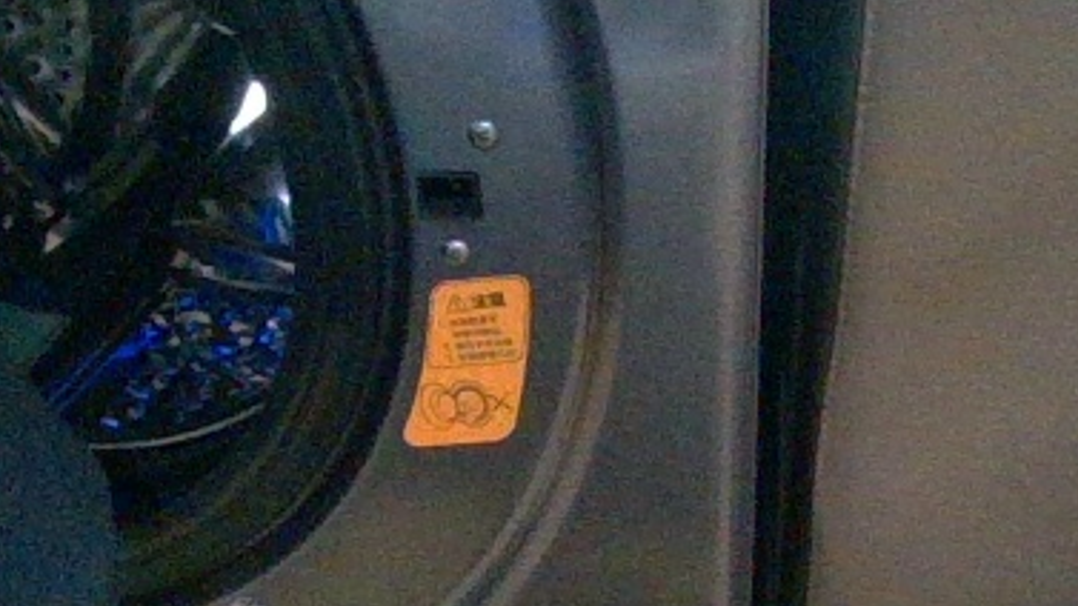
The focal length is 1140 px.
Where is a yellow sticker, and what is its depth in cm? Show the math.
Pixel: (470, 390)
Endpoints: (428, 354), (524, 373)
Span in the image = √((524 − 428)² + (373 − 354)²) = 98 px
True span ≈ 3.0 cm
Distance from the camera = focal length × true span / span in the image = 1140 × 3.0 / 98 = 34.9 cm
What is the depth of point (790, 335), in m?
0.374
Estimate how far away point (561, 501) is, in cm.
37.4
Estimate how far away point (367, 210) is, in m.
0.336
